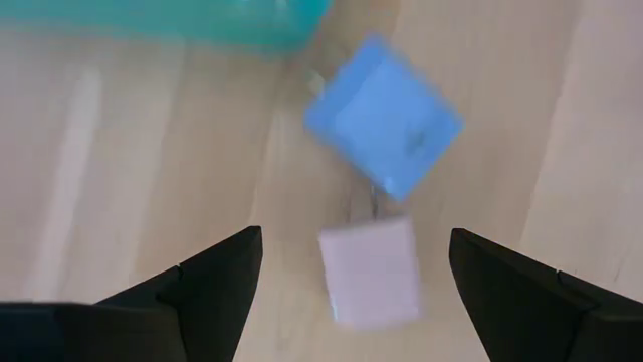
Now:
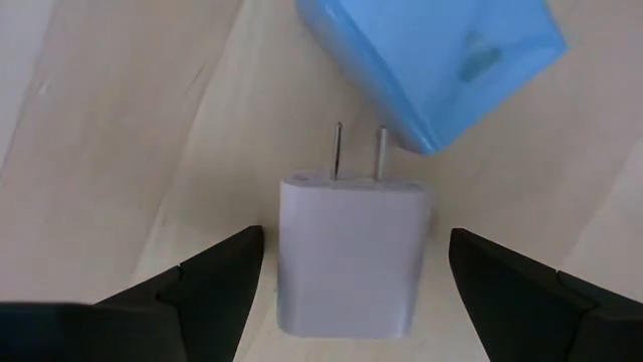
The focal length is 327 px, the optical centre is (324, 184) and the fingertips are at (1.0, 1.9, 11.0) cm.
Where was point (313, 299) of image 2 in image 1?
[351, 304]
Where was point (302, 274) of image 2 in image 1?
[341, 289]
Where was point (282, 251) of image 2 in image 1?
[326, 278]
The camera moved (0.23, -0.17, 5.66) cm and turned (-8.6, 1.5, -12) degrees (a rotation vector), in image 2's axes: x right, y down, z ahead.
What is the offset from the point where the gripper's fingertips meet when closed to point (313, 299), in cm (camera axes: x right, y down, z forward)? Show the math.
Same point in image 1: (351, 304)
Lens distortion: small
Without the rotation = (351, 304) rotated by (8.6, -1.5, 12) degrees = (322, 253)
Disparity in y = 253 − 299 = -46 px
Pixels from centre = 253 − 184 = 69 px
Depth = (focal length × move down − pixels from centre × move ahead) / disparity = (327 × (-0.17) − 69 × 5.66) / (-46) = (-55.59 − 390.54) / (-46) = -446.13 / (-46) = 9.7 cm
Right of the camera = (x − centre x) × depth / focal length = (313 − 324) × 9.7 / 327 = -0.3 cm
Down from the camera = (y − centre y) × depth / focal length = (299 − 184) × 9.7 / 327 = 3.4 cm
Offset = (right, down, depth) − fingertips = (-0.3, 3.4, 9.7) − (1.0, 1.9, 11.0) = (-1.3, 1.5, -1.3) cm
Between the fingers? maybe
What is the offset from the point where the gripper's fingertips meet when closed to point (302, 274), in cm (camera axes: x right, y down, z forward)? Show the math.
Same point in image 1: (341, 289)
Lens distortion: small
Without the rotation = (341, 289) rotated by (8.6, -1.5, 12) degrees = (316, 238)
Disparity in y = 238 − 274 = -36 px
Pixels from centre = 238 − 184 = 54 px
Depth = (focal length × move down − pixels from centre × move ahead) / disparity = (327 × (-0.17) − 54 × 5.66) / (-36) = (-55.59 − 305.64) / (-36) = -361.23 / (-36) = 10.0 cm
Right of the camera = (x − centre x) × depth / focal length = (302 − 324) × 10.0 / 327 = -0.7 cm
Down from the camera = (y − centre y) × depth / focal length = (274 − 184) × 10.0 / 327 = 2.8 cm
Offset = (right, down, depth) − fingertips = (-0.7, 2.8, 10.0) − (1.0, 1.9, 11.0) = (-1.7, 0.9, -1.0) cm
Between the fingers? yes
